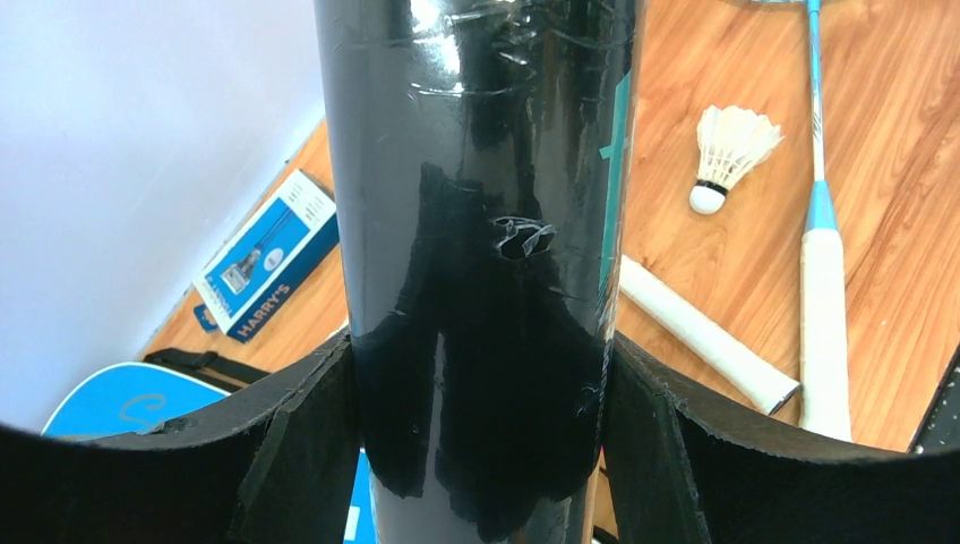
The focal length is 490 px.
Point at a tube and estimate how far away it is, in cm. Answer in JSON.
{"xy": [478, 95], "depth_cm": 8.1}
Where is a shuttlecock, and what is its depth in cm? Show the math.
Pixel: (738, 135)
Edge pixels: (698, 131), (744, 175)
Size in pixels = sqrt((744 - 698)^2 + (175 - 131)^2) = 64 px
Actual size ≈ 5.1 cm
Depth = focal length * actual size / size in pixels = 490 * 5.1 / 64 = 39.0 cm
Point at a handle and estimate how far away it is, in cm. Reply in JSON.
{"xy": [824, 418], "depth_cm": 30.6}
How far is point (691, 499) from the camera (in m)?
0.082
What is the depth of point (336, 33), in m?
0.087
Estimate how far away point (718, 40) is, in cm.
48.4
